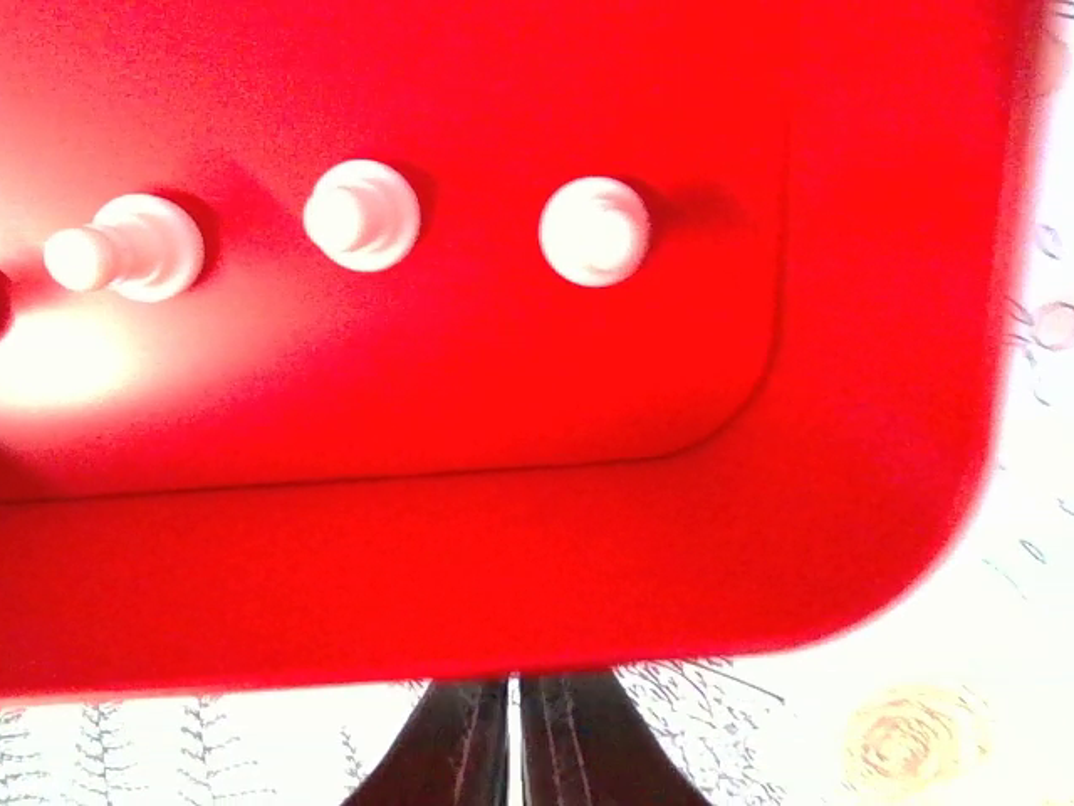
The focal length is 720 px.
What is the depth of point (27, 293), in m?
0.111
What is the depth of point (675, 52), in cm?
10.4
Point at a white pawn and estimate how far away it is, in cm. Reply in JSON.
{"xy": [133, 252], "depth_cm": 10.2}
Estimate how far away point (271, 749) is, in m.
0.142
